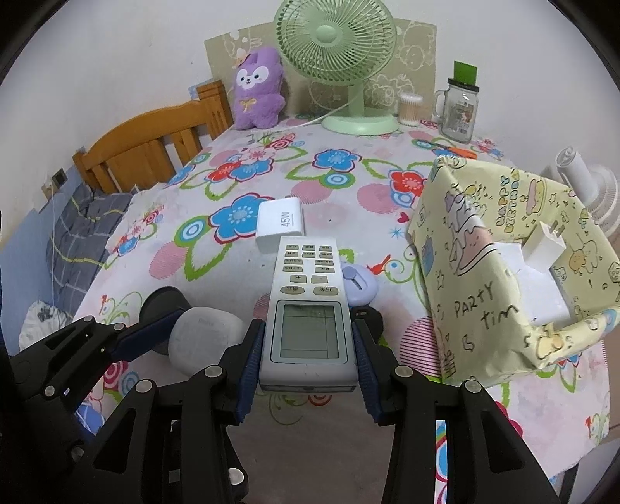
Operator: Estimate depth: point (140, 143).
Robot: 62.6 centimeters
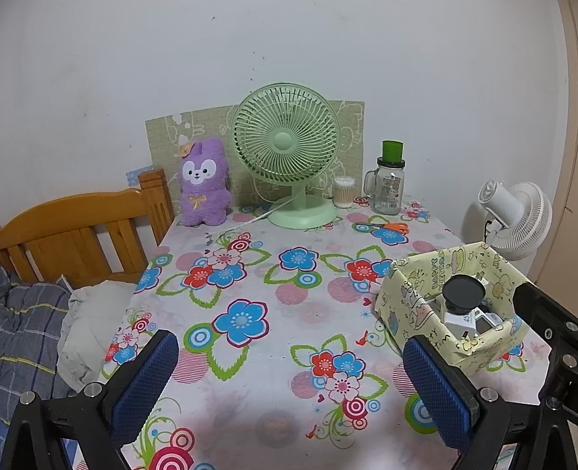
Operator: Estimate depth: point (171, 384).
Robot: 28.3 centimeters
